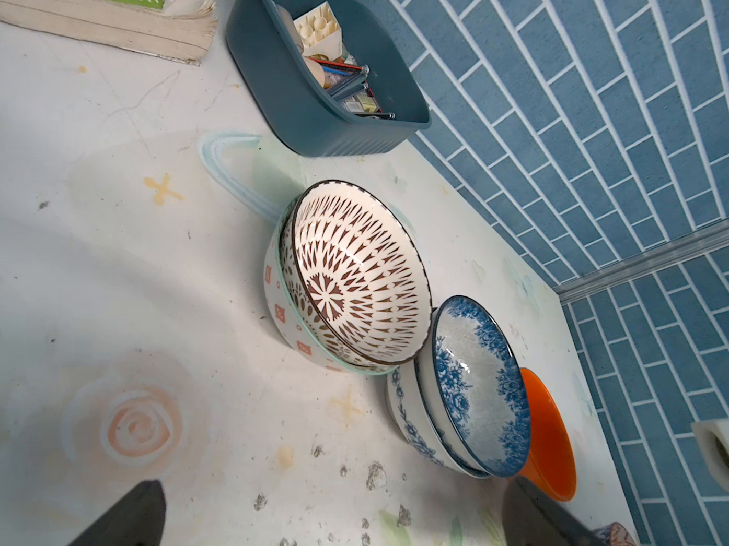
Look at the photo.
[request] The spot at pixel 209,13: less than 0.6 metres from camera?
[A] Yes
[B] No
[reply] [A]
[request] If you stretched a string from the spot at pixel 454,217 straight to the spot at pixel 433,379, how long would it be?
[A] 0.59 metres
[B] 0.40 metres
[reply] [B]
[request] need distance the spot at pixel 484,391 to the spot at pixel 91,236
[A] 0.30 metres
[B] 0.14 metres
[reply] [A]
